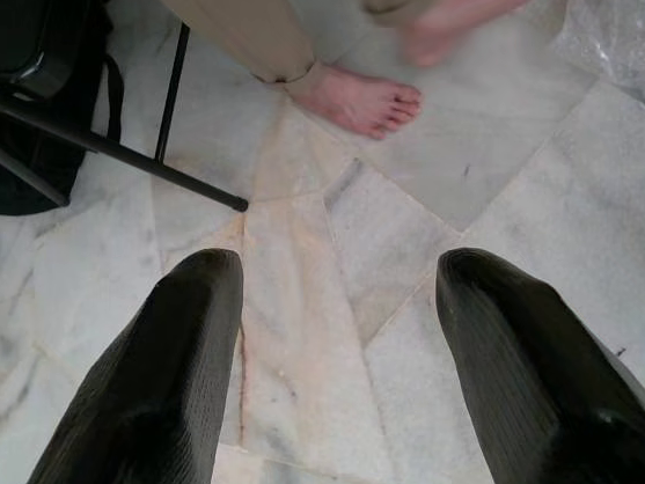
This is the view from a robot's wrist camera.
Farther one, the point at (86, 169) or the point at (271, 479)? point at (86, 169)
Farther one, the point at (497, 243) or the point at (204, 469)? point at (497, 243)
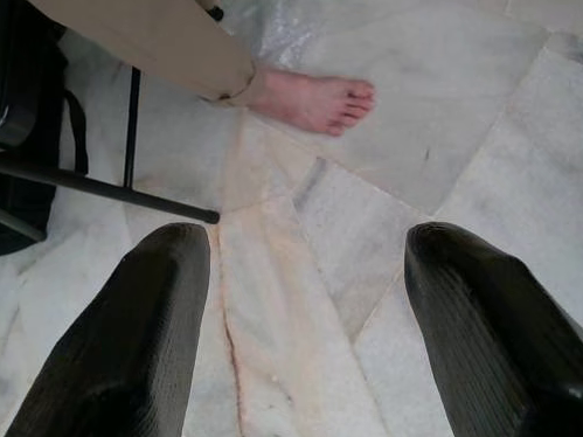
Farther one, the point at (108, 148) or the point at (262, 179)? point at (108, 148)
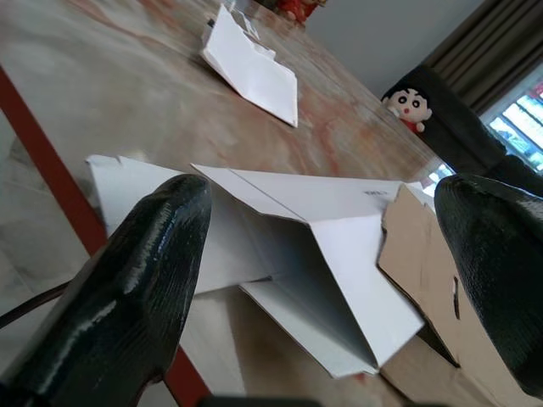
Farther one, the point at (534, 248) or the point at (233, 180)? point at (233, 180)
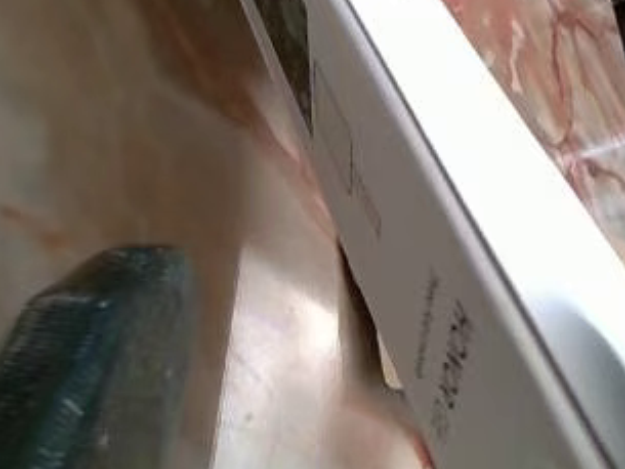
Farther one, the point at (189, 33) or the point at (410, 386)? point at (189, 33)
